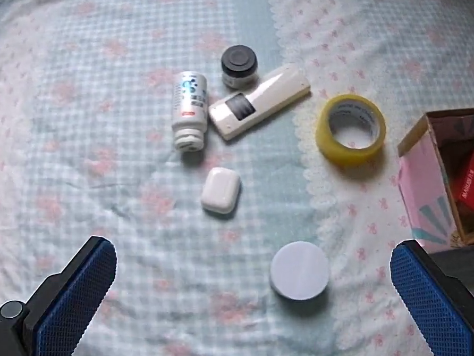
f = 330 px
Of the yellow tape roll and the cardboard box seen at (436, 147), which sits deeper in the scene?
The yellow tape roll

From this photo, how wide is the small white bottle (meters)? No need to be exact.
0.04m

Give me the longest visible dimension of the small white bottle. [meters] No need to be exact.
0.11m

